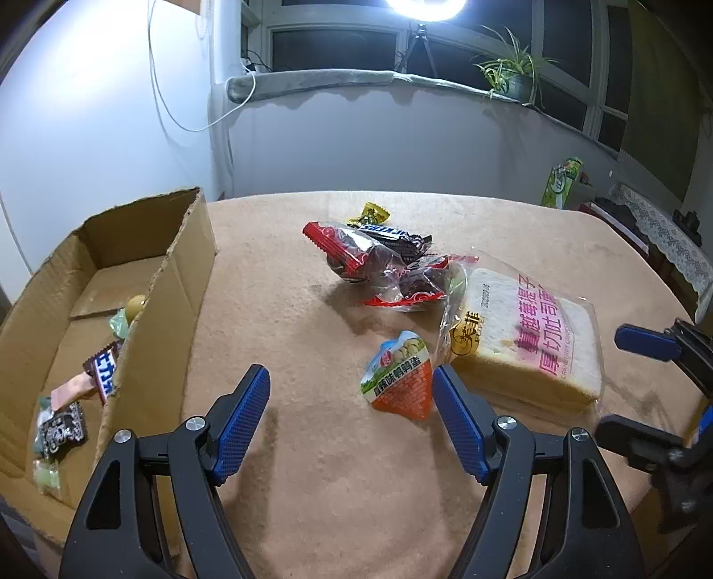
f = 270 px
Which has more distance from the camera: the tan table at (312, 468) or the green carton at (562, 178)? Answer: the green carton
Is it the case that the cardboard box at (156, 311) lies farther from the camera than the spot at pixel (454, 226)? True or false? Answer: false
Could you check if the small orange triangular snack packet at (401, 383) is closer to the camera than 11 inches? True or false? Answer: true
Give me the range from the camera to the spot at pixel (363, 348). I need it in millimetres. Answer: 162 millimetres
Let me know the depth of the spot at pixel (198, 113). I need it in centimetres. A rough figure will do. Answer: 45 centimetres
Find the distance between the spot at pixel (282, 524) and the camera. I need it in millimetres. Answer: 86 millimetres
